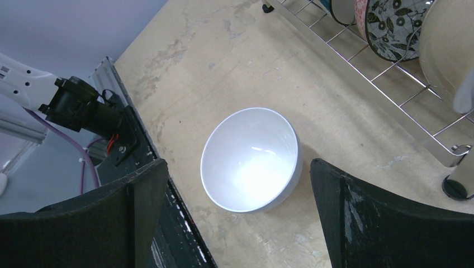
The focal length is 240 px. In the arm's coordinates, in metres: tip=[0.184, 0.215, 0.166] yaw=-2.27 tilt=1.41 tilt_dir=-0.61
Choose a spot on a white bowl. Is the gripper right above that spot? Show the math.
White bowl: pixel (251, 160)
Where the gripper would land: (311, 208)
Error right in the image ≈ -0.065 m
Error up in the image ≈ 0.065 m
Image right, in the arm's axes = (cos(yaw), sin(yaw)) = (cos(-2.27), sin(-2.27)) = (-0.644, -0.765)
Image up, in the arm's axes = (-sin(yaw), cos(yaw)) = (0.765, -0.644)
Move = error right × image right + error up × image up = -0.065 × (-0.644, -0.765) + 0.065 × (0.765, -0.644) = (0.092, 0.008) m
New position = tip + move = (0.184, 0.215) + (0.092, 0.008) = (0.276, 0.223) m
Length of the move = √(0.092² + 0.008²) = 0.092 m
Lined up (within 0.02 m)? 0.092 ≥ 0.02, so no
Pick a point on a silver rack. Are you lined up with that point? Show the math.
Silver rack: pixel (453, 156)
Where the gripper would land: (311, 208)
Error right in the image ≈ 0.120 m
Error up in the image ≈ 0.009 m
Image right, in the arm's axes = (cos(yaw), sin(yaw)) = (cos(-2.27), sin(-2.27)) = (-0.644, -0.765)
Image up, in the arm's axes = (-sin(yaw), cos(yaw)) = (0.765, -0.644)
Move = error right × image right + error up × image up = 0.120 × (-0.644, -0.765) + 0.009 × (0.765, -0.644) = (-0.070, -0.098) m
New position = tip + move = (0.184, 0.215) + (-0.070, -0.098) = (0.114, 0.117) m
Length of the move = √((-0.070)² + (-0.098)²) = 0.120 m
Lined up (within 0.02 m)? 0.120 ≥ 0.02, so no
